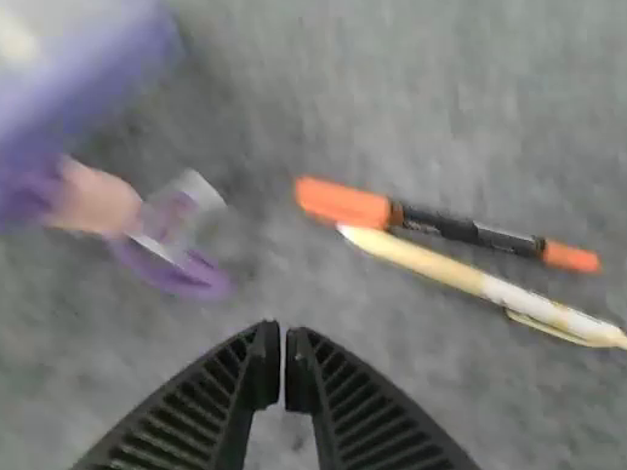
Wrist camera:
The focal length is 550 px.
| point (351, 287) camera depth (inches) | 10 |
| the yellow pen located at (486, 286) camera depth (inches) | 9 |
| the orange marker located at (456, 229) camera depth (inches) | 10 |
| the grey table located at (472, 57) camera depth (inches) | 10 |
| point (583, 212) camera depth (inches) | 10 |
| point (374, 429) camera depth (inches) | 4 |
| point (456, 194) distance from lens (inches) | 10 |
| line length the yellow pen located at (486, 286) to point (456, 194) (inches) | 2 |
